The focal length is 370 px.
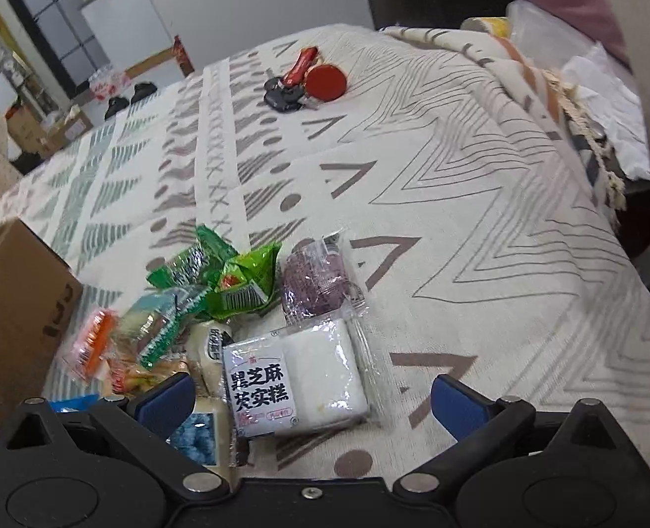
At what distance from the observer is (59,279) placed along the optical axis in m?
0.254

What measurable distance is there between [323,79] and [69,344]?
0.345 m

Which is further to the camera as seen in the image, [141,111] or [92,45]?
[92,45]

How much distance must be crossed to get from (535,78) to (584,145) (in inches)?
2.76

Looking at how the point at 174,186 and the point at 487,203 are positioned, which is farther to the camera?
the point at 174,186

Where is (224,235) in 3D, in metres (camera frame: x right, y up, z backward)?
(-0.077, 0.022, -0.279)

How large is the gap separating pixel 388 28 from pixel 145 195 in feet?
1.316

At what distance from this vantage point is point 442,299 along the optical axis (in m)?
0.193

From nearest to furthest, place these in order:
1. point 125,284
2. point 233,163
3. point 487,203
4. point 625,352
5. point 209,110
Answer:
point 625,352, point 487,203, point 125,284, point 233,163, point 209,110

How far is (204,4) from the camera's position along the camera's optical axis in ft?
3.785

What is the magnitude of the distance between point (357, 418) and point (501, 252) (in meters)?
0.118

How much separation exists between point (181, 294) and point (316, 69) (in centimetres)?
26.8

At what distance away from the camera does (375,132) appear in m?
0.297

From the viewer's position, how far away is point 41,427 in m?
0.062

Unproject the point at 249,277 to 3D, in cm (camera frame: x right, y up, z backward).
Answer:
(-4.3, -0.7, -21.0)

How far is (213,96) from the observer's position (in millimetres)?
445

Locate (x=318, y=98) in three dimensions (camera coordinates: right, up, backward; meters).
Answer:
(-0.005, 0.173, -0.359)

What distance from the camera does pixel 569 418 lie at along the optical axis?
0.227 feet

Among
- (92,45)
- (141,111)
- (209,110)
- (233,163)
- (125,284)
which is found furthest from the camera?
(92,45)

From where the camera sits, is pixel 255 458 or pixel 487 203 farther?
pixel 487 203

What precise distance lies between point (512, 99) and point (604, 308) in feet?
0.561

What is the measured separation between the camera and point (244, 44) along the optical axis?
133.5cm

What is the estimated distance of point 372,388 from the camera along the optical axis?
17.7 cm
